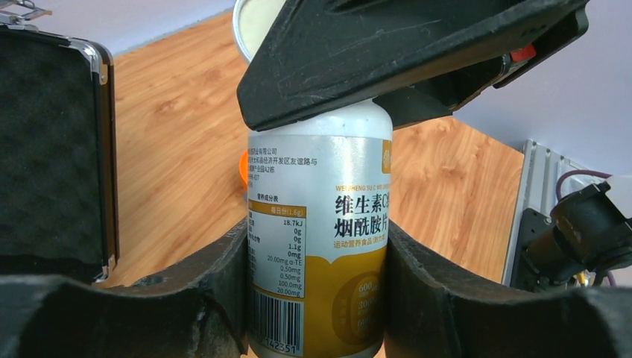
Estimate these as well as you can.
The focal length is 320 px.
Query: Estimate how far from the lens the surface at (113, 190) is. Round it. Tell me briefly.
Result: Close to 11 inches.
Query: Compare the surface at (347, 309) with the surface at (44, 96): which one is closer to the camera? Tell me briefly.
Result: It looks like the surface at (347, 309) is nearer.
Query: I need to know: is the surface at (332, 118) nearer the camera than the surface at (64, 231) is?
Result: Yep
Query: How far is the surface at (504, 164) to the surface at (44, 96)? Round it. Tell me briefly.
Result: Straight line: 26 inches.
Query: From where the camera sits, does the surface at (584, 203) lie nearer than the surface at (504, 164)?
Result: Yep
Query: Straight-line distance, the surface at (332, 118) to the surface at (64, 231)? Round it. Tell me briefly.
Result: About 12 inches.
